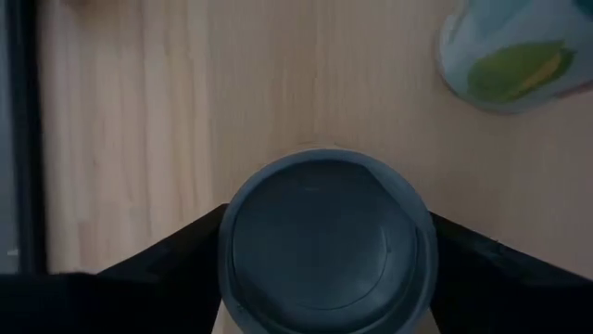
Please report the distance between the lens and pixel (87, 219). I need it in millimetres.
Approximately 336 millimetres.
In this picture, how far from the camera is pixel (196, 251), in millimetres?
The depth is 71 millimetres.
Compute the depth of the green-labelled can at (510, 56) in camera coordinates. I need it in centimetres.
The depth is 10.1 centimetres.
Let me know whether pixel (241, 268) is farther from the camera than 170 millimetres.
no
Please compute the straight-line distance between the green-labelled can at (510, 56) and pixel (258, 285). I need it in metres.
About 0.113 metres, straight-line.
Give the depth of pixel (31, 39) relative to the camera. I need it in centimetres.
Close to 33.9 centimetres.
